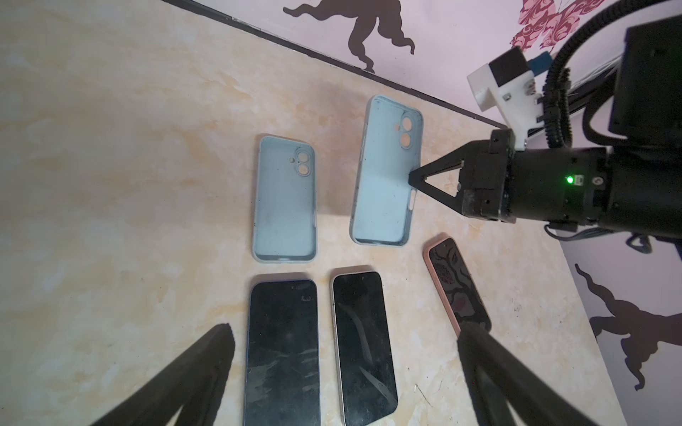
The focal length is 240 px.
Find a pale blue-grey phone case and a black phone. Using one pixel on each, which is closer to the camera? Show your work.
Pale blue-grey phone case: pixel (285, 222), depth ≈ 28.6 cm
Black phone: pixel (282, 355), depth ≈ 23.4 cm
Comparison: 23.4 < 28.6
Closer to the camera: black phone
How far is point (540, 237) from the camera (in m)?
0.56
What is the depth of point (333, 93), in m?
0.40
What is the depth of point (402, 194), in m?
0.28
